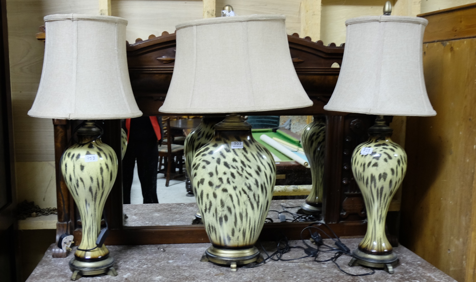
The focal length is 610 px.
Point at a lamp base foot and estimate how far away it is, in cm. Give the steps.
Location: (232, 256)
Endpoints: (202, 256), (262, 257)
Span in pixels = sqrt((262 - 202)^2 + (257 - 256)^2) = 60 px
Physical span ≈ 19.9 cm
Distance = focal length * physical span / span in pixels = 610 * 19.9 / 60 = 202.3 cm
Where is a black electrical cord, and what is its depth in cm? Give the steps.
Location: (311, 249)
Endpoints: (258, 241), (374, 269)
Span in pixels = sqrt((374 - 258)^2 + (269 - 241)^2) = 119 px
Physical span ≈ 42.3 cm
Distance = focal length * physical span / span in pixels = 610 * 42.3 / 119 = 216.8 cm
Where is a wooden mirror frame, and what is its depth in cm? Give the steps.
Location: (151, 99)
Endpoints: (56, 163), (365, 132)
Span in pixels = sqrt((365 - 56)^2 + (163 - 132)^2) = 311 px
Physical span ≈ 111.7 cm
Distance = focal length * physical span / span in pixels = 610 * 111.7 / 311 = 219.1 cm
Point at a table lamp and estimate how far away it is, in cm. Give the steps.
Location: (381, 94)
Endpoints: (373, 266), (387, 5)
Span in pixels = sqrt((387 - 373)^2 + (266 - 5)^2) = 261 px
Physical span ≈ 83.2 cm
Distance = focal length * physical span / span in pixels = 610 * 83.2 / 261 = 194.5 cm
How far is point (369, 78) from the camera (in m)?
1.924
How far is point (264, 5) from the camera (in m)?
2.433
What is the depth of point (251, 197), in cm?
195.8
